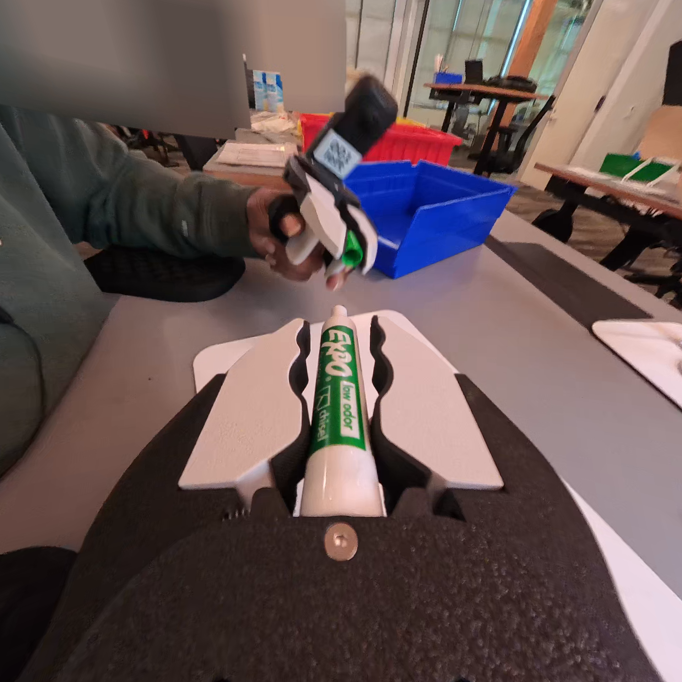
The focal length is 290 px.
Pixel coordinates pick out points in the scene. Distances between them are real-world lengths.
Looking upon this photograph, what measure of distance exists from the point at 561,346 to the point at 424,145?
2.184ft

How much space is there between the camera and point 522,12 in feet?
15.419

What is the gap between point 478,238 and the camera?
1.717 feet

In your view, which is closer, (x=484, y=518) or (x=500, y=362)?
(x=484, y=518)

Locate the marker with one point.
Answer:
(337, 409)

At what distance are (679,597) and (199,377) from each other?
344mm

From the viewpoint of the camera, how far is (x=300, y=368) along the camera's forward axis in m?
0.105

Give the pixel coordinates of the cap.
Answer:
[350, 253]

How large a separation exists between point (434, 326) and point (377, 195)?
0.353m

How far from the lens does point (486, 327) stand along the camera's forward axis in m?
0.346

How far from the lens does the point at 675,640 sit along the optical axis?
148mm

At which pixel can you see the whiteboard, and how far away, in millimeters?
(217,360), 262 millimeters

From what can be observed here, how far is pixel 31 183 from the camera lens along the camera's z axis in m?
0.229

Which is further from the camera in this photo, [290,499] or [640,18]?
[640,18]

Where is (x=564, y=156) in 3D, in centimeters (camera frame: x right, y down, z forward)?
(330.8, -272.5, 423.3)

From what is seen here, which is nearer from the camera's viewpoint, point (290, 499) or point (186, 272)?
point (290, 499)

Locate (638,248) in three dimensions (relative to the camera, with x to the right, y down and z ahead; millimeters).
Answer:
(1785, -557, 1717)

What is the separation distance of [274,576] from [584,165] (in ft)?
19.012

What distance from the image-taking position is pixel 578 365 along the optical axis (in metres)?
0.310

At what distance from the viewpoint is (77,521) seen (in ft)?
0.531
